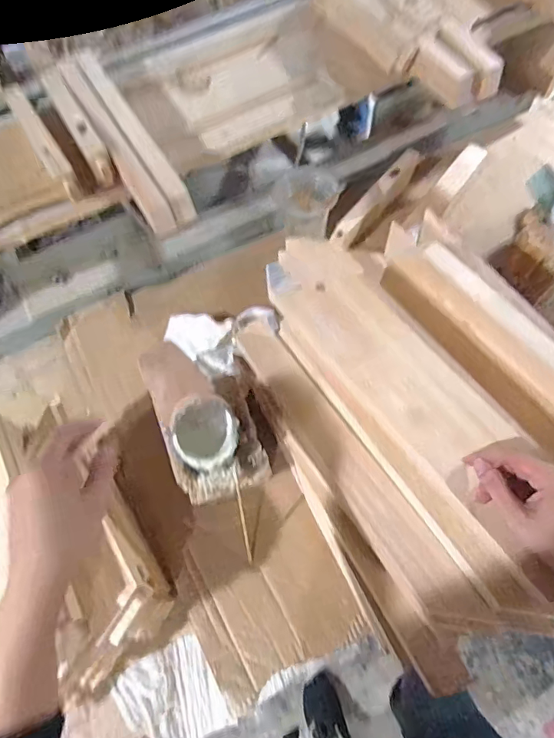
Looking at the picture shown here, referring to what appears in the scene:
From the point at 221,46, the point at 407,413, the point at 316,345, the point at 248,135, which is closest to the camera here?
the point at 407,413

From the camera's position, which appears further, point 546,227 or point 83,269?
point 83,269

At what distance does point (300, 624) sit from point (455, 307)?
482mm

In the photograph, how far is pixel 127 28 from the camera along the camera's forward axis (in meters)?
1.127

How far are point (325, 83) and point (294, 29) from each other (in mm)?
164

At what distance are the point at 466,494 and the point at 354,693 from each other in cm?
95.6

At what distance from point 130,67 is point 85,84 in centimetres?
16.8

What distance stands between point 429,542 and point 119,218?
2.391ft

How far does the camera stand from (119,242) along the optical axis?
0.872 m

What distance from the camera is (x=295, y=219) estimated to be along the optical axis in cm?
86.0

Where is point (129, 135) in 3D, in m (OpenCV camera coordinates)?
(-0.209, -0.331, 0.677)

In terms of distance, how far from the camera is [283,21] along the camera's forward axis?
841mm

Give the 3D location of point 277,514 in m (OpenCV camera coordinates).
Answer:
(0.001, 0.221, 0.728)

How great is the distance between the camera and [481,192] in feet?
3.276

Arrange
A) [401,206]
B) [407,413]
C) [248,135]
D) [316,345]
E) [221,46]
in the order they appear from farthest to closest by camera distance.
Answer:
[401,206] → [221,46] → [248,135] → [316,345] → [407,413]

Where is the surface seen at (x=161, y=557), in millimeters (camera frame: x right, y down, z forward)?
(-172, 281, 713)

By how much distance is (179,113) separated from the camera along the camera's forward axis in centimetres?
78.8

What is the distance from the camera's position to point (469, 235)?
0.961 meters

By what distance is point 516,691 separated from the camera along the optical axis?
1.158 m

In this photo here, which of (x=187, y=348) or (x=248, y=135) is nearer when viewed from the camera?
(x=248, y=135)

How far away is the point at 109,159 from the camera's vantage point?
2.187 feet

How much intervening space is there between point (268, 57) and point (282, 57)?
2.4 centimetres

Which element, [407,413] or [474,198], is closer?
[407,413]
